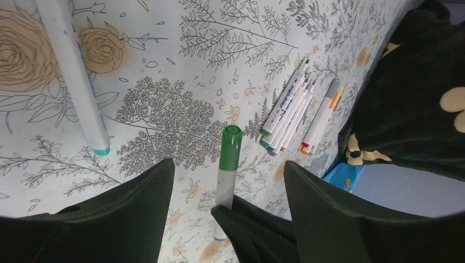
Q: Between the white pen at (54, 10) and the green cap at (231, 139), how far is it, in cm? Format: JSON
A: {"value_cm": 11.4}
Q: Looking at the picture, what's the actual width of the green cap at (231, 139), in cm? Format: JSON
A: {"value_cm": 1.2}
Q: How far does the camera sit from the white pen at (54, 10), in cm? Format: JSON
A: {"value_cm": 11.7}
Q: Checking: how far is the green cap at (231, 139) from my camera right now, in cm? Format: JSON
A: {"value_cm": 14.4}
